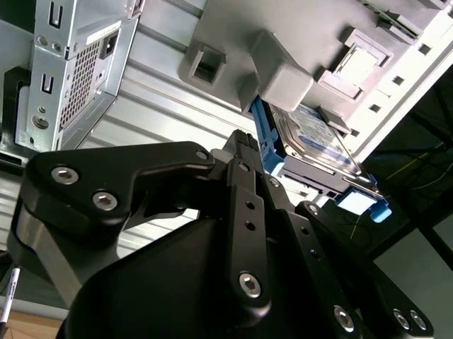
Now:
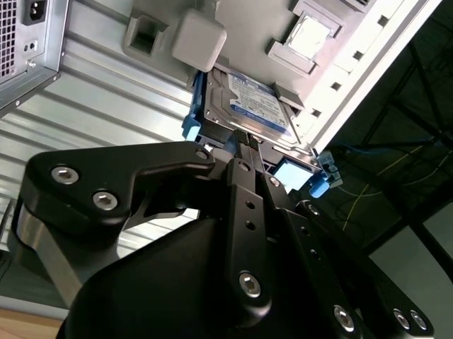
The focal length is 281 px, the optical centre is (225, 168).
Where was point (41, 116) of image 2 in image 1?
[93, 135]
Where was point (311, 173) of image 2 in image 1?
[374, 200]
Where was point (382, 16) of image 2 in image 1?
[423, 45]
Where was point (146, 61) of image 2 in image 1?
[200, 86]
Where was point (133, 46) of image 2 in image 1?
[195, 75]
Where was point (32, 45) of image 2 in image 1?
[100, 75]
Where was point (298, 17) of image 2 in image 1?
[348, 48]
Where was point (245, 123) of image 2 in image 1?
[316, 155]
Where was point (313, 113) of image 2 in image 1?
[351, 133]
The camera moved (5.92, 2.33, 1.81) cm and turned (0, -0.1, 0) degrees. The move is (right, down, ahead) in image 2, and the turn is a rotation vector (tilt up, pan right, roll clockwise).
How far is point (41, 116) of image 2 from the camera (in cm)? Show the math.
In image 1: (93, 135)
Lens distortion: small
With the camera's turn undone = (93, 135) rotated by (0, 0.1, 0) degrees = (94, 135)
Parallax in x = 94 - 41 = 53 px
Pixels from centre = 94 - 225 = -131 px
Depth = (focal length * move right - pixels from centre * move ahead) / parallax = (281 * 5.92 - (-131) * 1.81) / 53 = (1663.52 - (-237.11)) / 53 = 1900.63 / 53 = 35.9 cm
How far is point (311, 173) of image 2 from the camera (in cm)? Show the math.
In image 1: (374, 200)
Lens distortion: small
With the camera's turn undone = (374, 200) rotated by (0, 0.1, 0) degrees = (375, 200)
Parallax in x = 375 - 311 = 64 px
Pixels from centre = 375 - 225 = 150 px
Depth = (focal length * move right - pixels from centre * move ahead) / parallax = (281 * 5.92 - 150 * 1.81) / 64 = (1663.52 - 271.5) / 64 = 1392.02 / 64 = 21.8 cm
